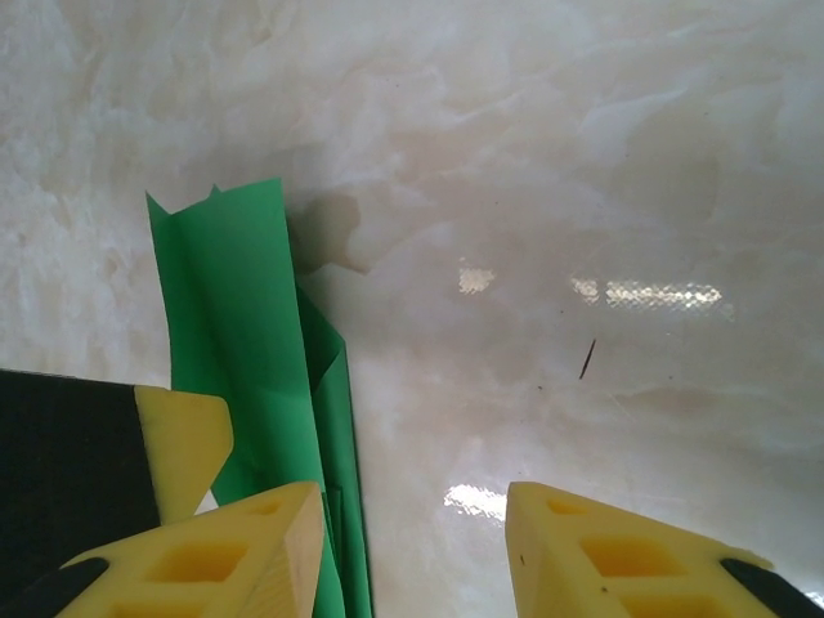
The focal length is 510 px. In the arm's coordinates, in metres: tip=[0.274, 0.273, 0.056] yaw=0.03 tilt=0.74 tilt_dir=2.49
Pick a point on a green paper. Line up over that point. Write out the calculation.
Green paper: at (252, 344)
Where the gripper would land: (518, 447)
Gap right in the picture ≈ -0.078 m
Gap up in the picture ≈ 0.025 m
Picture right, in the arm's axes = (cos(yaw), sin(yaw)) = (cos(0.03), sin(0.03)) = (1.000, 0.030)
Picture up, in the arm's axes = (-sin(yaw), cos(yaw)) = (-0.030, 1.000)
Move = gap right × picture right + gap up × picture up = -0.078 × (1.000, 0.030) + 0.025 × (-0.030, 1.000) = (-0.079, 0.023) m
New position = tip + move = (0.274, 0.273) + (-0.079, 0.023) = (0.195, 0.296) m
Length of the move = √((-0.079)² + 0.023²) = 0.082 m
Lined up already (within 0.02 m)? 0.082 ≥ 0.02, so no
